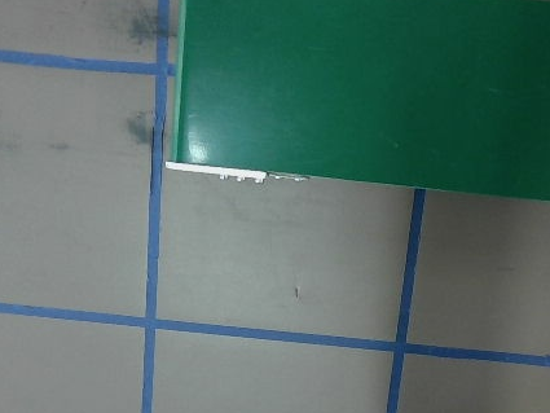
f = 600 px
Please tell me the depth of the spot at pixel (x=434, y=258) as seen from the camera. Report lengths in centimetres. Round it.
54 cm
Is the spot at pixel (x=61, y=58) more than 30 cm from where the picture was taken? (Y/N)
Y
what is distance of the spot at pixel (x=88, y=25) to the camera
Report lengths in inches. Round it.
21 in
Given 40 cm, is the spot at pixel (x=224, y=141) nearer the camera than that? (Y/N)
N
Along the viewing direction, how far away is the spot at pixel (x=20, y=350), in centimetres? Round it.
60 cm
